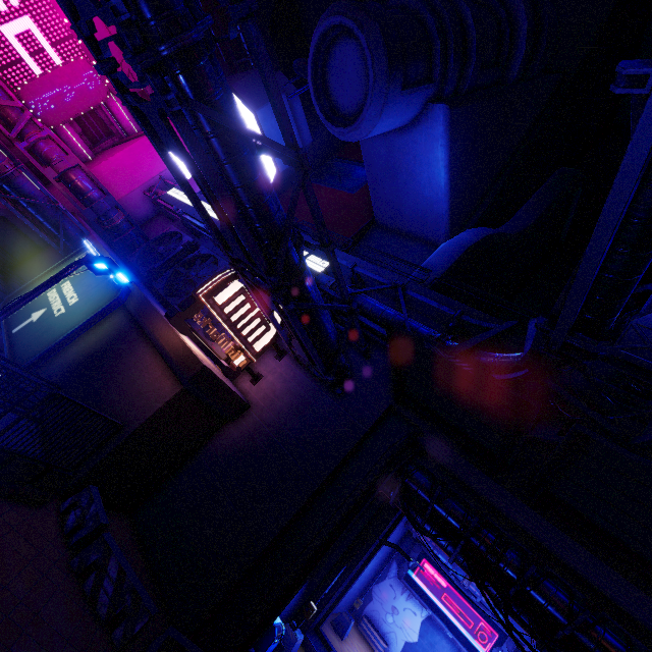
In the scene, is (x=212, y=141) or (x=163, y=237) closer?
(x=212, y=141)

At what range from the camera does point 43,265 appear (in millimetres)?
21234

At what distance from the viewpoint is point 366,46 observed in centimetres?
1483

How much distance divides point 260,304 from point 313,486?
6.39 metres

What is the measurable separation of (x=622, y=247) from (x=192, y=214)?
21774 mm

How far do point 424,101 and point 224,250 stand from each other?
15.9 meters

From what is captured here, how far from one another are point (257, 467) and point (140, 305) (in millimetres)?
8718

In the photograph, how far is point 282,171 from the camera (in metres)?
35.1

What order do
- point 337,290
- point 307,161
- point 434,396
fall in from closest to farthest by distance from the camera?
point 307,161 → point 434,396 → point 337,290

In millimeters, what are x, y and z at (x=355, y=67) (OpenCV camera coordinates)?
(1472, -13096, 16531)

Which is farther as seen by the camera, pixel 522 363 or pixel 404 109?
pixel 404 109

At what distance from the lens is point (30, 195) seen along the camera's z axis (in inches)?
735

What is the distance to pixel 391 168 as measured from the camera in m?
23.6

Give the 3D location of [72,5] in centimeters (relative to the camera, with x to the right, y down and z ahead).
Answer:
(-427, -540, 549)

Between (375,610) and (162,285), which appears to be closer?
(162,285)

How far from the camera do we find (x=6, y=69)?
22484 millimetres

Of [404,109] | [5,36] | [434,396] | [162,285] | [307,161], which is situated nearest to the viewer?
[307,161]

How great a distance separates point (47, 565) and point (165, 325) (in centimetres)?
776

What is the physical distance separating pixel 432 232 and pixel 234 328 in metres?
18.9

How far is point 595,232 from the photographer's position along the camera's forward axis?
4188 mm

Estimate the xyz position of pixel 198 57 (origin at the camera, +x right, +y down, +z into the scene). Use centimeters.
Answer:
(-201, -421, 511)

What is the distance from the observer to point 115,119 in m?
28.3

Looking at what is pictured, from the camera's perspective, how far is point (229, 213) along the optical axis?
262 inches
